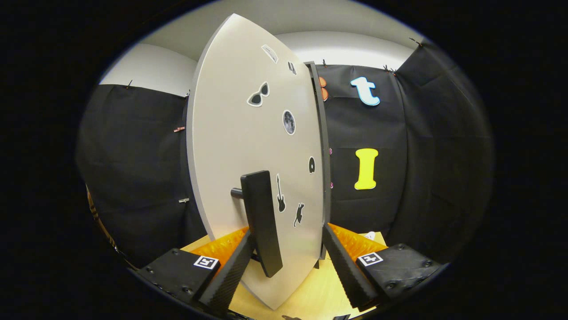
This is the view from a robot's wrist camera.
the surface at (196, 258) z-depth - 64 mm
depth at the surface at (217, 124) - 126 mm
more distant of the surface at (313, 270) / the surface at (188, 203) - the surface at (188, 203)
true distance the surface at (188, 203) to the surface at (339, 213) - 1211 mm
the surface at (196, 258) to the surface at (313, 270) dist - 617 mm
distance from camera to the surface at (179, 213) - 896 mm
